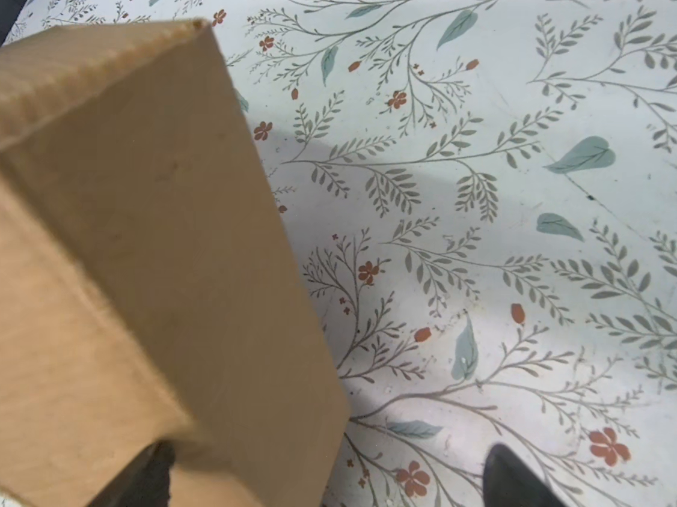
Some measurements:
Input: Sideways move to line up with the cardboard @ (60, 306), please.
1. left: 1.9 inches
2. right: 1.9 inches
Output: 1
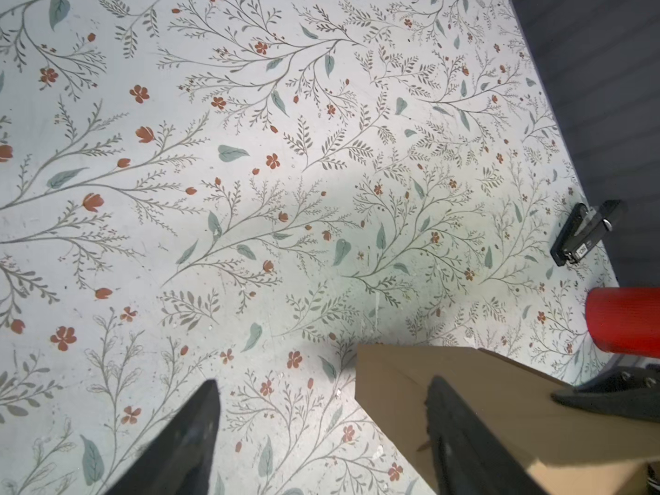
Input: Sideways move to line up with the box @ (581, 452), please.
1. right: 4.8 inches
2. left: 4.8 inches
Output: 1
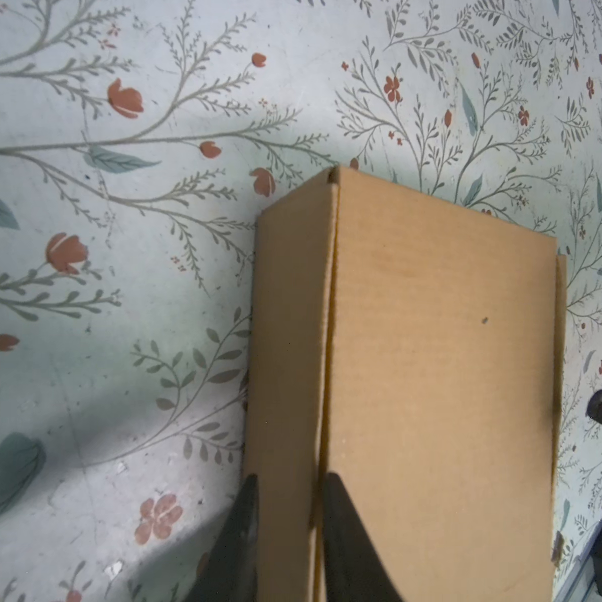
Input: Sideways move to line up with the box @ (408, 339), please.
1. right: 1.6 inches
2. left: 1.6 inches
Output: 1
